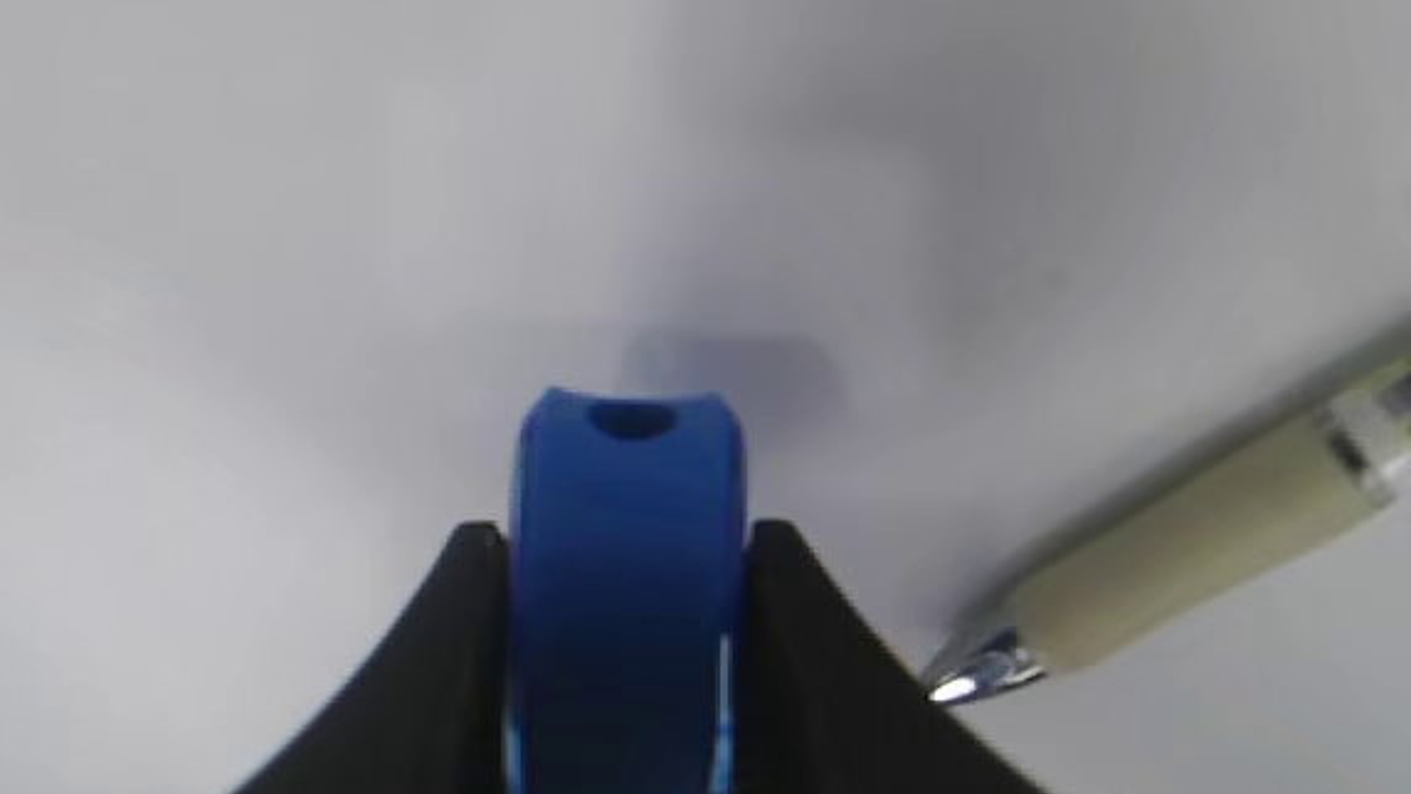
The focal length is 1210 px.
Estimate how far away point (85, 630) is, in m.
0.17
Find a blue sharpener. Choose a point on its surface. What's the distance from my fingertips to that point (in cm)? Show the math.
Where the fingertips would meet: pixel (614, 556), depth ≈ 12.1 cm
Blue sharpener: pixel (630, 491), depth ≈ 9.9 cm
Forward = object depth - fingertip depth = 9.9 - 12.1 = -2.2 cm
Right of the fingertips ≈ 0.1 cm
Down from the fingertips ≈ -1.0 cm
Straight-line distance = √(forward² + right² + down²) = √((-2.2)² + 0.1² + (-1.0)²) = 2.4 cm
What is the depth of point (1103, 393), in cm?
13.4
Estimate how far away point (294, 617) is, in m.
0.17
